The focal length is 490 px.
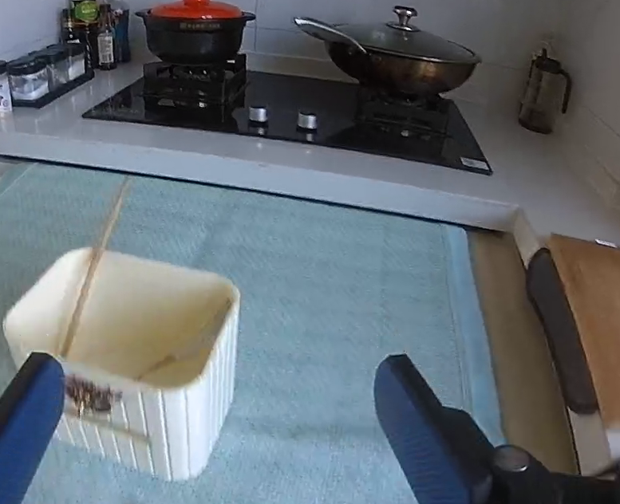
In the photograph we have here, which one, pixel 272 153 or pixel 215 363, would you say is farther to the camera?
pixel 272 153

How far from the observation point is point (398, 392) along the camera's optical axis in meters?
0.106

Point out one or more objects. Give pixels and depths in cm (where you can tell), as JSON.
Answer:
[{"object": "cream ribbed utensil holder", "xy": [137, 374]}, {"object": "light blue mat", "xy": [329, 310], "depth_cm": 55.7}]

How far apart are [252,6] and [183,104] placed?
40.6cm

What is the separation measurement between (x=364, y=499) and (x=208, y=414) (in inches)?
5.96

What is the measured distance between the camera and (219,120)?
2.762 ft

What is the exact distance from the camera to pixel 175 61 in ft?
2.952

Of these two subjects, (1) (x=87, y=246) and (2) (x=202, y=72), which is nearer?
(1) (x=87, y=246)

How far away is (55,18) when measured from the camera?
0.980 m

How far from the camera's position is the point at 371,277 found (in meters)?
0.617

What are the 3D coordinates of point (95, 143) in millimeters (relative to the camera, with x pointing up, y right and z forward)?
(178, -347, 731)

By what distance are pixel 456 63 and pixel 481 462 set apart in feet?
2.747

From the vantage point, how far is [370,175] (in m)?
0.729

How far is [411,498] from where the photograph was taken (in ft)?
1.218

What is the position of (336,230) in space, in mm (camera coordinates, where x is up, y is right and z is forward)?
(31, 37, 693)

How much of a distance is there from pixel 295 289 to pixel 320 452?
0.224 meters

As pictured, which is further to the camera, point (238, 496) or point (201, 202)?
point (201, 202)

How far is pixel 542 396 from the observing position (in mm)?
481
